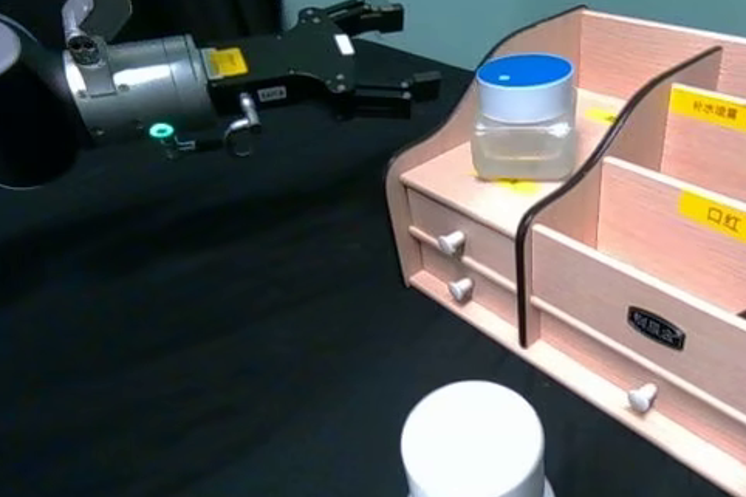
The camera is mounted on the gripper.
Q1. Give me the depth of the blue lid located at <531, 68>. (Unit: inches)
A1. 13.3 in

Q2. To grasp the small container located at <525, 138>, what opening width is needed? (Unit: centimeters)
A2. 5.4 cm

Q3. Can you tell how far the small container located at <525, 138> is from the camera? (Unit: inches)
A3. 13.2 in

